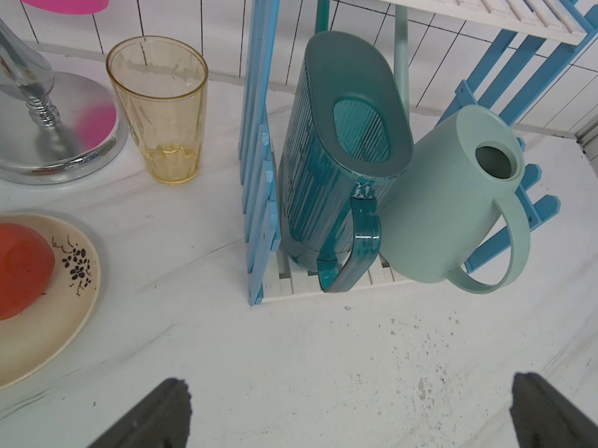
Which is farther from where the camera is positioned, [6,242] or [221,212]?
[221,212]

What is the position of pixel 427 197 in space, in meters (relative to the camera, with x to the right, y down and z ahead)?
(0.131, -0.025, 0.325)

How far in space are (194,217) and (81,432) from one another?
201 mm

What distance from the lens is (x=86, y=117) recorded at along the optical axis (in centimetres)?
41.3

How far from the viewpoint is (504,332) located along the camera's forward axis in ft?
1.397

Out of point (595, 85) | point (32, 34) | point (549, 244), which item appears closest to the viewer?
point (32, 34)

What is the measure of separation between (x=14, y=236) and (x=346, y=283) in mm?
275

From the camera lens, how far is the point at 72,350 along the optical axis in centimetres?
32.6

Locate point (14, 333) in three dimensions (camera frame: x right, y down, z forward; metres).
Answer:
(-0.238, 0.085, 0.320)

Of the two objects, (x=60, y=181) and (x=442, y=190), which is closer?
(x=442, y=190)

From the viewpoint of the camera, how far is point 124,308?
1.144 feet

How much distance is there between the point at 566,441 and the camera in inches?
2.53

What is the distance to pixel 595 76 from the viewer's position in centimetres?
57.4

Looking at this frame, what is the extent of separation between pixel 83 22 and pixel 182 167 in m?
0.256

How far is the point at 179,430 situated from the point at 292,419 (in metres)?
0.264

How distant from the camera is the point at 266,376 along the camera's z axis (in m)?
0.347

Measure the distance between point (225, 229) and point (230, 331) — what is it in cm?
10.9

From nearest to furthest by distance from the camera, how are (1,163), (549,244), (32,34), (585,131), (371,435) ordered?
(371,435)
(1,163)
(32,34)
(549,244)
(585,131)

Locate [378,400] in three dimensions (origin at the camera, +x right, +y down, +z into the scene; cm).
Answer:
(8.6, 17.3, 35.7)

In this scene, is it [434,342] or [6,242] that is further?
[434,342]

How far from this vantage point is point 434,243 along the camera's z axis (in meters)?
0.349

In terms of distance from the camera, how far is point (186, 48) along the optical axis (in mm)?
337

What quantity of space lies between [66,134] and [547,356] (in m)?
0.642
